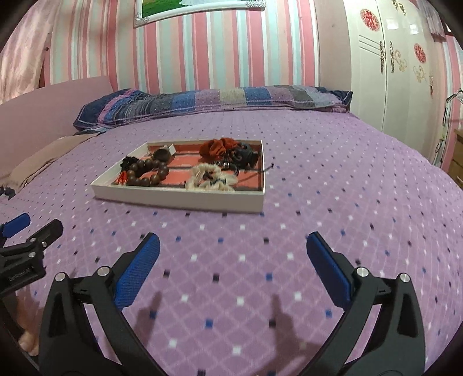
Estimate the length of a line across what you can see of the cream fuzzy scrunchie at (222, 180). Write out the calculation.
Actual span ≈ 8.3 cm
Opposite edges: (191, 176), (237, 177)
Apparent span = sqrt((237 - 191)^2 + (177 - 176)^2) = 46 px
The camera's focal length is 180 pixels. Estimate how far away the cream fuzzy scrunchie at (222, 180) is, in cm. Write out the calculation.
Depth = focal length * actual span / apparent span = 180 * 8.3 / 46 = 32.5 cm
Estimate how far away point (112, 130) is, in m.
1.003
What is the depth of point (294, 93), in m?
1.095
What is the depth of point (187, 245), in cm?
20.0
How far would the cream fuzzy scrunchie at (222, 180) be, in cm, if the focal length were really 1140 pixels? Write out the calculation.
Depth = focal length * actual span / apparent span = 1140 * 8.3 / 46 = 205.7 cm
